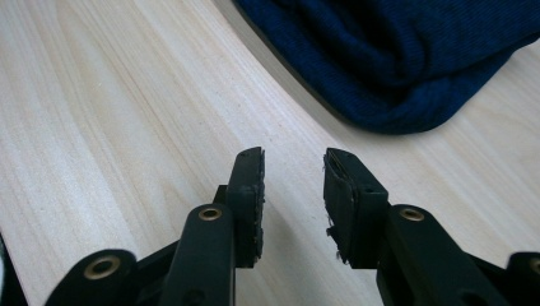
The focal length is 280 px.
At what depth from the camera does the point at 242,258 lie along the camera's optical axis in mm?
78

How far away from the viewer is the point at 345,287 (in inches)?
4.91

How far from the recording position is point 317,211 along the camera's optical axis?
137mm

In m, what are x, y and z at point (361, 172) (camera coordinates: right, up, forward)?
(0.028, -0.006, 0.082)

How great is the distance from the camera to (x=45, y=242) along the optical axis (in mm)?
117

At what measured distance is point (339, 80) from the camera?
0.155 metres

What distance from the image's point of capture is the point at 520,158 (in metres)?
0.166

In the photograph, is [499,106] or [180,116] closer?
[180,116]

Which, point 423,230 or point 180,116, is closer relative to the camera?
point 423,230

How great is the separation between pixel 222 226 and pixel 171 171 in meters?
0.079

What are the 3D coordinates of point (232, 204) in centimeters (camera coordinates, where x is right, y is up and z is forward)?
(-1.0, -1.4, 7.4)

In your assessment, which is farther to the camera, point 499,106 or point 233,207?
point 499,106

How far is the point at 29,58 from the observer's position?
0.496ft

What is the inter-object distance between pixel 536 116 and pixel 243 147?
19.4cm

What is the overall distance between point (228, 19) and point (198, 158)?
0.099 m

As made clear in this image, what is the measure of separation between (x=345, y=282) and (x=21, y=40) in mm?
215

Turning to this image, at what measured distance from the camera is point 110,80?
0.152m

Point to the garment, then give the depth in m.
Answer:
(408, 58), 0.146 m
